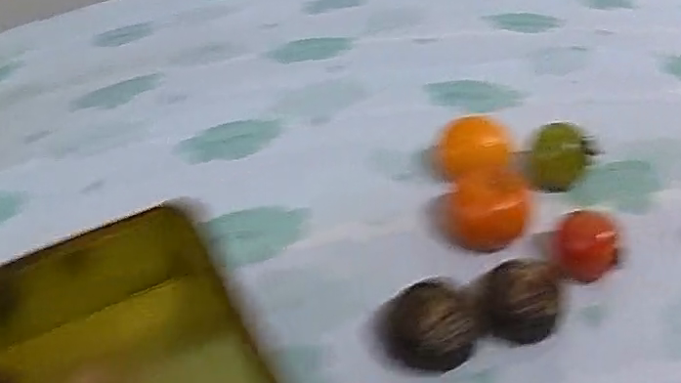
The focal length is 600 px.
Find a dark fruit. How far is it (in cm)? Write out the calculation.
Position in the image: (428, 323)
Endpoints: (381, 326), (478, 326)
Span in the image = 478 - 381 = 97 px
True span ≈ 4.0 cm
Distance from the camera = focal length * true span / span in the image = 600 * 4.0 / 97 = 24.7 cm
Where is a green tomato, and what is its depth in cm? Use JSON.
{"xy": [558, 151], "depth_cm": 28.8}
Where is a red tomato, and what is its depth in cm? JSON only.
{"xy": [585, 234], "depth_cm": 24.5}
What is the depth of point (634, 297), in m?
0.247
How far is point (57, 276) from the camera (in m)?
0.261
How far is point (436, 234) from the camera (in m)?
0.295
